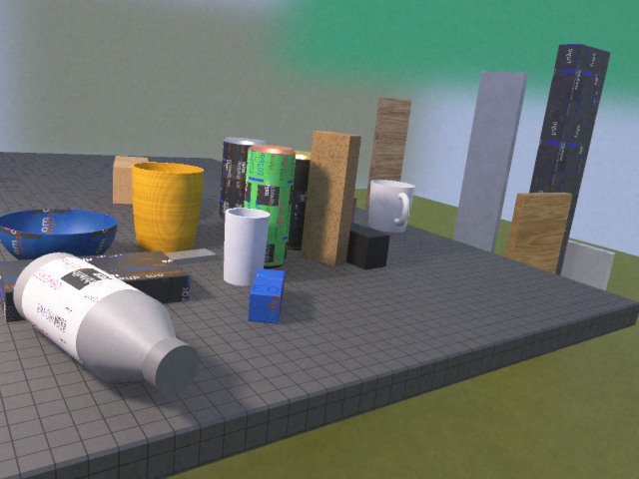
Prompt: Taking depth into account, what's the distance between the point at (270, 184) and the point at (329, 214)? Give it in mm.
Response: 89

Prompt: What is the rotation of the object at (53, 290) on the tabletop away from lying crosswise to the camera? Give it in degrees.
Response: 41

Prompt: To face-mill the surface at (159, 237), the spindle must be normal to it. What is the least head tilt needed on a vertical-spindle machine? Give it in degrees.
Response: 82

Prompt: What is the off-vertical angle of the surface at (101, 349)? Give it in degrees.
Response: 8

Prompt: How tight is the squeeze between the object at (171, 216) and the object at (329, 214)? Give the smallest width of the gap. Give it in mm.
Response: 124

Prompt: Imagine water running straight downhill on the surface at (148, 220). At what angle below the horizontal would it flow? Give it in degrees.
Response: 84

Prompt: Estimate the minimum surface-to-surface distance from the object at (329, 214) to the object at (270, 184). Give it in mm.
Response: 30

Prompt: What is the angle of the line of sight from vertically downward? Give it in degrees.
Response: 76

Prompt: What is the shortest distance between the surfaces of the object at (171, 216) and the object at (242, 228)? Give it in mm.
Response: 82

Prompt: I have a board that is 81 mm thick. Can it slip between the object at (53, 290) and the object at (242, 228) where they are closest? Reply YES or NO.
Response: YES

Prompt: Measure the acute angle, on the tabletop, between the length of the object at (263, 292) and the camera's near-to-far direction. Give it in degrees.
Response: 2

